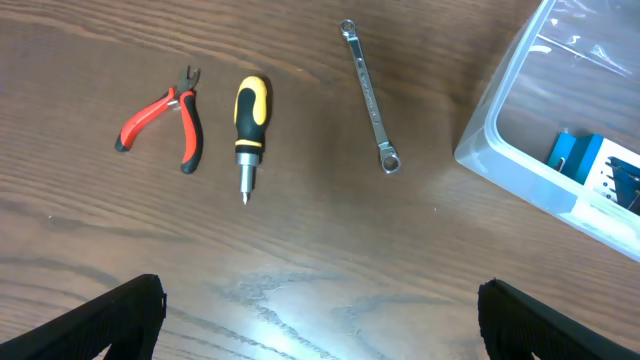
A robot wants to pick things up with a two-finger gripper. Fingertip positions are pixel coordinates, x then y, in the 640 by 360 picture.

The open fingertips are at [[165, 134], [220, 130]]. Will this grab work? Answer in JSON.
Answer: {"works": true}

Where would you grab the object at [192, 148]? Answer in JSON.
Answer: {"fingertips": [[175, 134], [210, 129]]}

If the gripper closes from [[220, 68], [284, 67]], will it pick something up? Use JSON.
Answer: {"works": false, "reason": "misses"}

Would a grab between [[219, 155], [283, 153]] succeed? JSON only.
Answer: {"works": true}

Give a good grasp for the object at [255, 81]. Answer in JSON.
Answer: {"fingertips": [[228, 139], [277, 140]]}

